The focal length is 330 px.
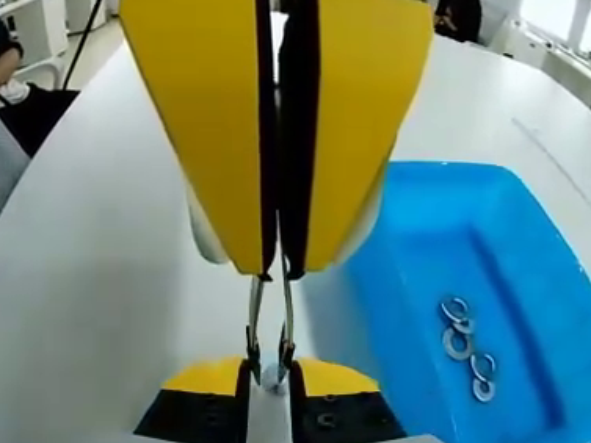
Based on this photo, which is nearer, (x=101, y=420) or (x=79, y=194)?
(x=101, y=420)

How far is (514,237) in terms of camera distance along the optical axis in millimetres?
177

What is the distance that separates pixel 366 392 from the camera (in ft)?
0.270

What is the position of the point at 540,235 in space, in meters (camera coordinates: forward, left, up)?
(0.157, -0.145, -0.010)

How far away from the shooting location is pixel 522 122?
39.0 cm

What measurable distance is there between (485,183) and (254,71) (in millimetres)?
192

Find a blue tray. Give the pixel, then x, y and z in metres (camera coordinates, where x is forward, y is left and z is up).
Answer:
(522,235), at (0.170, -0.141, -0.010)

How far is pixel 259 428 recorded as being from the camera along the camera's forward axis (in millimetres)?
117

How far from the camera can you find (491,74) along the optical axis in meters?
0.554

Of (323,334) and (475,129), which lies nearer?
(323,334)

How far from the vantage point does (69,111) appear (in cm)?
26.8

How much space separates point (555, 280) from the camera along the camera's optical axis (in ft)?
0.471

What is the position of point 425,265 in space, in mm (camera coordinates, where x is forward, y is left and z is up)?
(185, -77, -26)

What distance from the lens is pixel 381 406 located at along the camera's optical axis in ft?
0.245

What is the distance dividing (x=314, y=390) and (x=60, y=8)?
3.778 m

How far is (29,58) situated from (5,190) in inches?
134.50

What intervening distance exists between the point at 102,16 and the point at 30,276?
450.9 cm

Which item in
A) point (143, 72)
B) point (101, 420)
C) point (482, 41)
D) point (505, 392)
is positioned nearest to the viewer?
point (143, 72)
